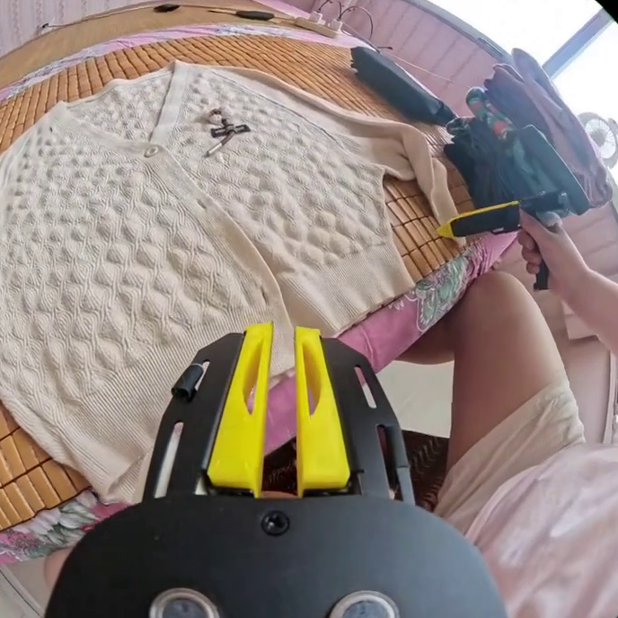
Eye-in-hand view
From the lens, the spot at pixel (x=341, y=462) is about 63 millimetres away.
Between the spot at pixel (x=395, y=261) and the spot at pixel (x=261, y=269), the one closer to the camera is the spot at pixel (x=261, y=269).
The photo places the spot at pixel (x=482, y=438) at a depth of 234 millimetres.
